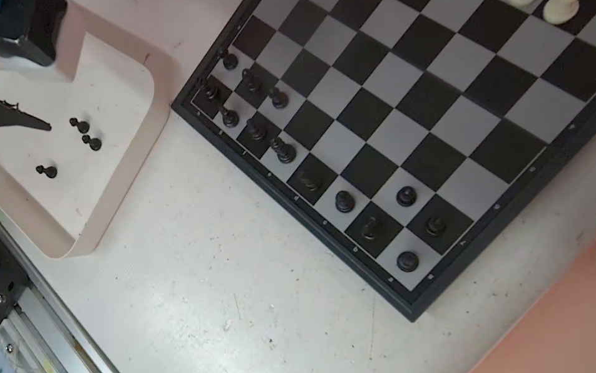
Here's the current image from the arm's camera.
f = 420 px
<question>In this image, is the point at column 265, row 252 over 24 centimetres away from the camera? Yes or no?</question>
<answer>Yes.</answer>
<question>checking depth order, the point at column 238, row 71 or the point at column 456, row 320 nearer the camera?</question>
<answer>The point at column 456, row 320.</answer>
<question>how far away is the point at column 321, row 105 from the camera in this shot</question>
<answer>33.7 centimetres.</answer>
